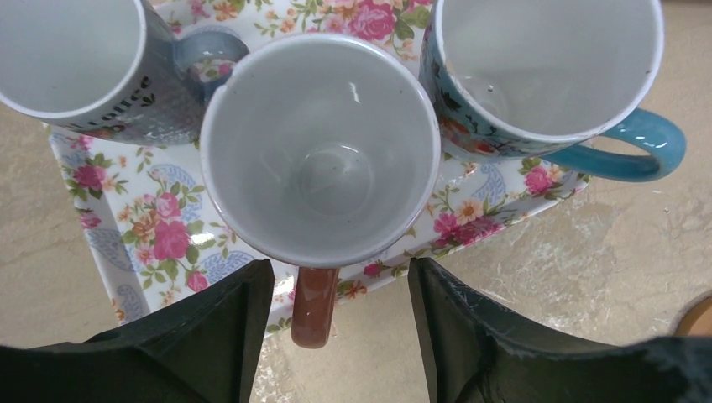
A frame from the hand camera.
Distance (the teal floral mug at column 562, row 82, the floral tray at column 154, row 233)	242 mm.
